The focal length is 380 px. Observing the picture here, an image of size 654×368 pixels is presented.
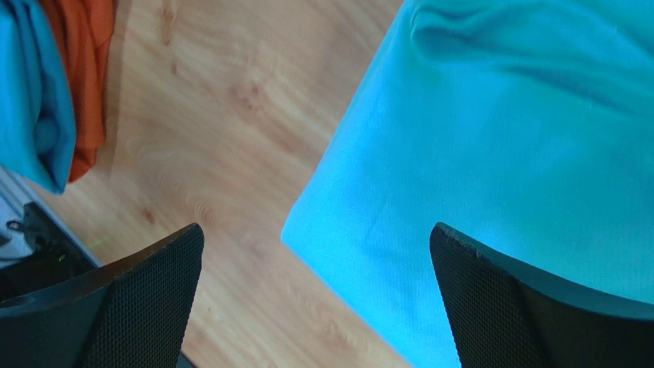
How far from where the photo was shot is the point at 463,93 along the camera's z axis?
164mm

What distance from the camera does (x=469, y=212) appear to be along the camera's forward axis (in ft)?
0.571

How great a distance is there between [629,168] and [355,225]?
11.9 cm

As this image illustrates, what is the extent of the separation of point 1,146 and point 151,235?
0.450ft

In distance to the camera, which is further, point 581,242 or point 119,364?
point 581,242

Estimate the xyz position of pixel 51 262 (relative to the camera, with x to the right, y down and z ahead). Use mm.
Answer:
(-307, 87, 414)

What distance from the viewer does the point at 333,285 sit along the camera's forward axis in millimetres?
221

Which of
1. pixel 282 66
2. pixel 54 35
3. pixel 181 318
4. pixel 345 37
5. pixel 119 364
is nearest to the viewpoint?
pixel 119 364

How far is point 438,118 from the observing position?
17.1 centimetres

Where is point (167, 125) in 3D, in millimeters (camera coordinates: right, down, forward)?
(-126, -47, 298)

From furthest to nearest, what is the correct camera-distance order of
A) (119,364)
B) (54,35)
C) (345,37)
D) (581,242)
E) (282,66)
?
(54,35) → (282,66) → (345,37) → (581,242) → (119,364)

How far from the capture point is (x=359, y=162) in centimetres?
19.3

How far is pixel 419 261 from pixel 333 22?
13.4cm

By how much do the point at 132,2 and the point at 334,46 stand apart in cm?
18.0

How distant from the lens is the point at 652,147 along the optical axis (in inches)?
5.31

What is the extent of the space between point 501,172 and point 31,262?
47.1 cm

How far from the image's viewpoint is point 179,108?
28.6cm

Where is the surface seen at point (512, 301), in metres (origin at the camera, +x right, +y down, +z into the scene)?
(0.042, 0.027, 0.087)

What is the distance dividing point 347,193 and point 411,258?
4.6cm

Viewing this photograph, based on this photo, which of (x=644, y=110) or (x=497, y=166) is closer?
(x=644, y=110)

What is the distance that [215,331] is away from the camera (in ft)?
1.102

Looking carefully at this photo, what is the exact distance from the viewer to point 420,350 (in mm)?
201

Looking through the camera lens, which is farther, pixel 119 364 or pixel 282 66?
pixel 282 66
